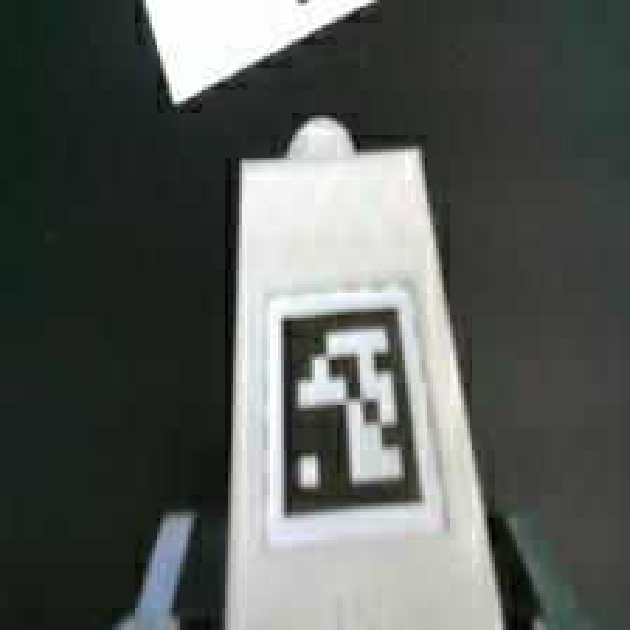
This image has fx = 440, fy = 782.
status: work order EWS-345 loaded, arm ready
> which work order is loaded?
the loaded work order is EWS-345.
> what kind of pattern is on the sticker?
it's a blocky black and white square-grid marker, like a fiducial tag.
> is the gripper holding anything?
yes, it looks like it has a long whitish plastic piece with a rounded nub on its end between its fingers.
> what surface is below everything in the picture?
there's a plain black surface underneath it all.
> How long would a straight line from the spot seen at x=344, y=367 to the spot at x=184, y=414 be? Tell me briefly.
I'd say 57 millimetres.
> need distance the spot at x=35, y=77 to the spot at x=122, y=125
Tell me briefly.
Somewhere around 37 millimetres.
